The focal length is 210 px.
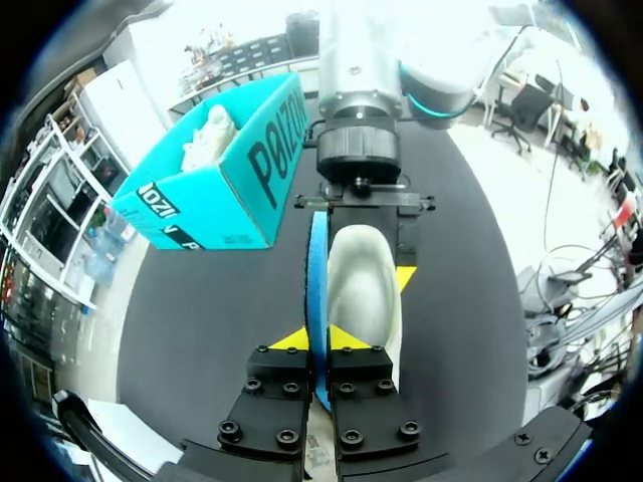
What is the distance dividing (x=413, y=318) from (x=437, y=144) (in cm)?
39.7

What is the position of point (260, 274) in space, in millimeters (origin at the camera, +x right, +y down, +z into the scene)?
(-85, 40, 288)

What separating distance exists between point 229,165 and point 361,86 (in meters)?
0.153

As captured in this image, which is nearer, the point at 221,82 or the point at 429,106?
the point at 429,106

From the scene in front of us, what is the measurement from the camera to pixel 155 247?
35.9 centimetres

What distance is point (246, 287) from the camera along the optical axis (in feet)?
0.919

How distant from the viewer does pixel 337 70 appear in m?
0.160

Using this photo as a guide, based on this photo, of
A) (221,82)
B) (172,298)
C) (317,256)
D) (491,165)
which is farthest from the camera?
(221,82)

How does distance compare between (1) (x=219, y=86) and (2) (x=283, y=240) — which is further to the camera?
(1) (x=219, y=86)

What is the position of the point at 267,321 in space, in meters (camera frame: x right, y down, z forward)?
(-0.068, 0.096, 0.251)

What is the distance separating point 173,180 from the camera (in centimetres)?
18.8

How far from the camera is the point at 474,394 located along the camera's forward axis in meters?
0.157

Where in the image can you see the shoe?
[366, 291]

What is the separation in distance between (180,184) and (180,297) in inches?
7.66

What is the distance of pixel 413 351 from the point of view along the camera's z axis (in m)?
0.206

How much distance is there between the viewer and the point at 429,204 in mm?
189

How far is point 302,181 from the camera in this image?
37.6 centimetres

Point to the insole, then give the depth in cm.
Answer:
[318,272], 9.3 cm

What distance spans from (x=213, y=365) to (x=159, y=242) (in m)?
0.254
